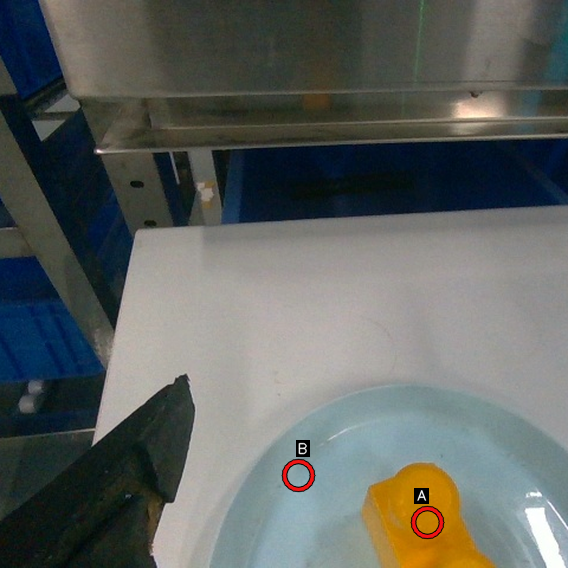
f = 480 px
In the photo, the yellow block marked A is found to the right of the gripper.
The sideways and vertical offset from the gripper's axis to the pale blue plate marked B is 29 mm to the left and 117 mm down.
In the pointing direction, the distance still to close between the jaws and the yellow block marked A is 27 mm.
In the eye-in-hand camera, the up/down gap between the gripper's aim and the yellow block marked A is 80 mm down.
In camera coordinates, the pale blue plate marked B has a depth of 226 mm.
